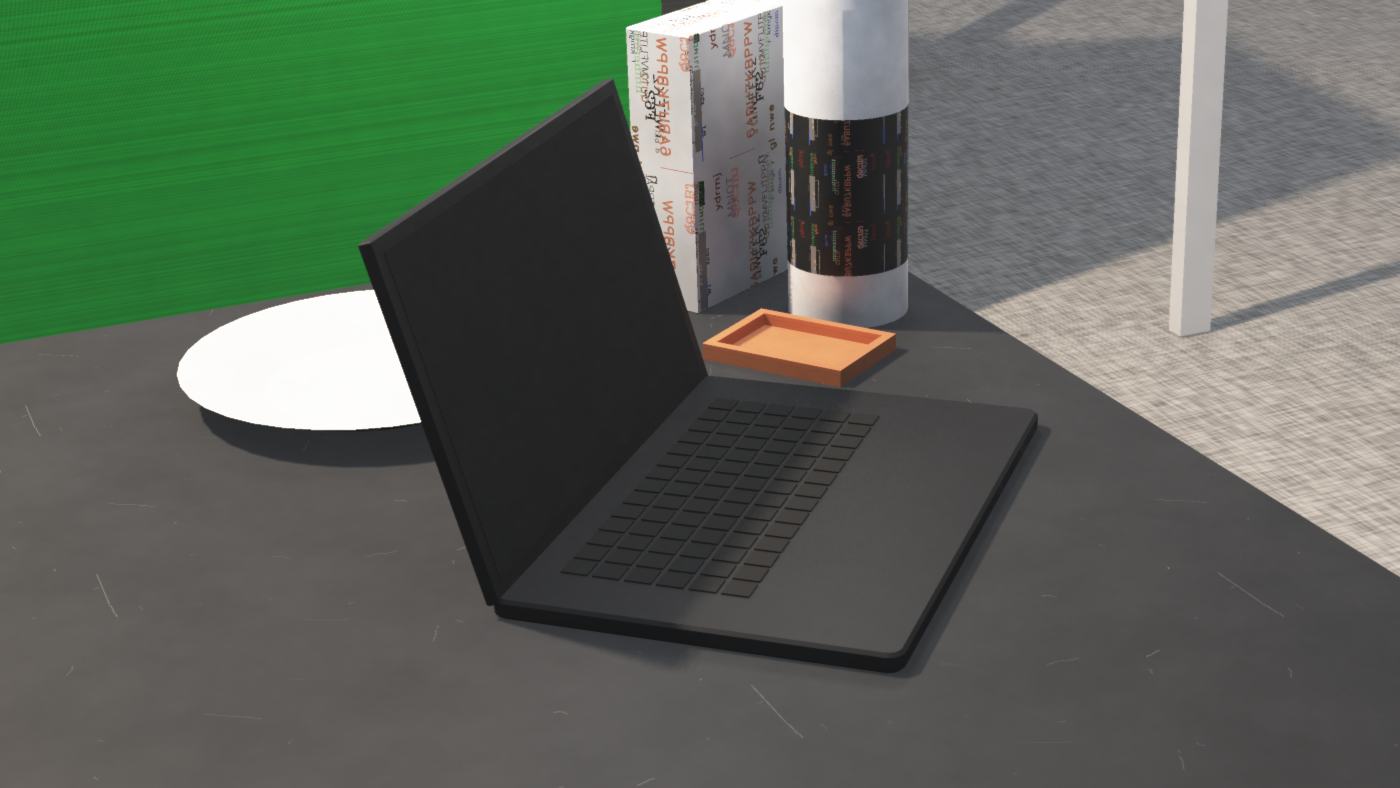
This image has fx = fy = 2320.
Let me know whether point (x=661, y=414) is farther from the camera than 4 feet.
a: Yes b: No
a: Yes
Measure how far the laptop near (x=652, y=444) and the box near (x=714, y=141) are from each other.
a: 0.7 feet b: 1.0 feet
b: 1.0 feet
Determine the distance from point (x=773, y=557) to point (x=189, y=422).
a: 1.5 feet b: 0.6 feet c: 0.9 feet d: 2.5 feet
a: 1.5 feet
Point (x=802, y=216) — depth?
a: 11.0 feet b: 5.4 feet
b: 5.4 feet
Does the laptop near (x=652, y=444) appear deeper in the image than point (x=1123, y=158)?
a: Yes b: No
b: No
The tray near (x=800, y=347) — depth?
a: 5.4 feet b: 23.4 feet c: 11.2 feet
a: 5.4 feet
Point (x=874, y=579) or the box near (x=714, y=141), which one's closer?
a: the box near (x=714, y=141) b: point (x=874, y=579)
b: point (x=874, y=579)
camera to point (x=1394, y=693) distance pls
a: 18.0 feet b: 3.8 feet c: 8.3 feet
b: 3.8 feet
